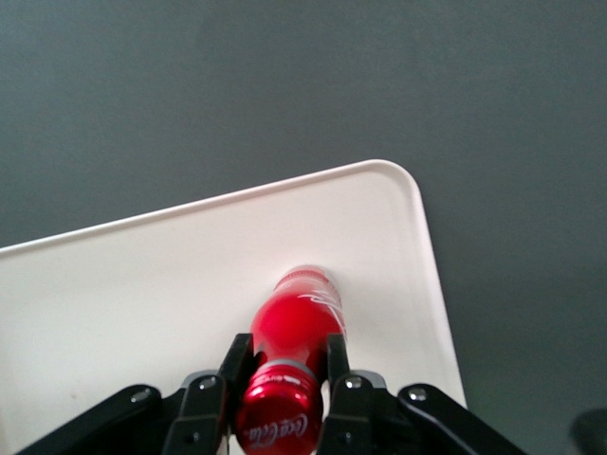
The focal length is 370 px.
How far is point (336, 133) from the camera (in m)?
0.296
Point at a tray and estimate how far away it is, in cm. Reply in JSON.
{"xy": [115, 305], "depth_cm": 29.6}
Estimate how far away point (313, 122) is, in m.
0.295
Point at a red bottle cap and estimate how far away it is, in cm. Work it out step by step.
Position in the image: (279, 417)
Edge pixels: (241, 408), (321, 408)
Size in pixels = 321 - 241 = 80 px
Actual size ≈ 2.5 cm
Distance from the camera = focal length × actual size / size in pixels = 370 × 2.5 / 80 = 11.6 cm
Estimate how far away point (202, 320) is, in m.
0.299
